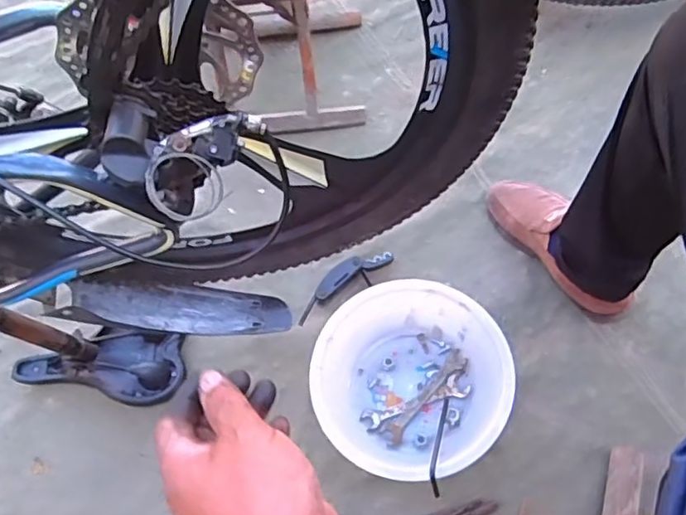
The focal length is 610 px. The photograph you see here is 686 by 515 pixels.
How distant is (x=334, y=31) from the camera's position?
3.739ft

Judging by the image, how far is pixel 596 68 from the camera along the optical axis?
1.039 meters

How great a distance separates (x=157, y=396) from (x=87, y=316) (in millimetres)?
228

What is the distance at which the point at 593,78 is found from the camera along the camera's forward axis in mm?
1035

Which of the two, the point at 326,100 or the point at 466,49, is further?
the point at 326,100

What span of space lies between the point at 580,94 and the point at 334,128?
16.48 inches

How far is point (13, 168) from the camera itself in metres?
0.386

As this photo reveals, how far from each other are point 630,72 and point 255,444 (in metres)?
0.970

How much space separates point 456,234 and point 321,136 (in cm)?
28.0

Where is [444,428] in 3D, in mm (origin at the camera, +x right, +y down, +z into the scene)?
(134, 226, 807)

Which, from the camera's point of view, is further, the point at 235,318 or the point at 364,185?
the point at 235,318

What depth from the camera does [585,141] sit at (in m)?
0.994

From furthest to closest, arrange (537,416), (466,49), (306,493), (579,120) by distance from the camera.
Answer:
1. (579,120)
2. (537,416)
3. (466,49)
4. (306,493)

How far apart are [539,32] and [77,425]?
97.5 centimetres

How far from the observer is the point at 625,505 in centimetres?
71.9

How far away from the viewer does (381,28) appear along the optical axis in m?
1.153

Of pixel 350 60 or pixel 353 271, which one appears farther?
pixel 350 60

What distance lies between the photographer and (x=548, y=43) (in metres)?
1.059

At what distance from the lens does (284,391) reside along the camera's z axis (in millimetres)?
863

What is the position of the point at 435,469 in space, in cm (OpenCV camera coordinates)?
(10.9, 25.1, 72.2)

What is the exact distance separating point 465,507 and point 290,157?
50.0 centimetres

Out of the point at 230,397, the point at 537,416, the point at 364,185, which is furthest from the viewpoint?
the point at 537,416

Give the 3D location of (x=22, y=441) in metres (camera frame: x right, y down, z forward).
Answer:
(-0.452, 0.260, 0.862)
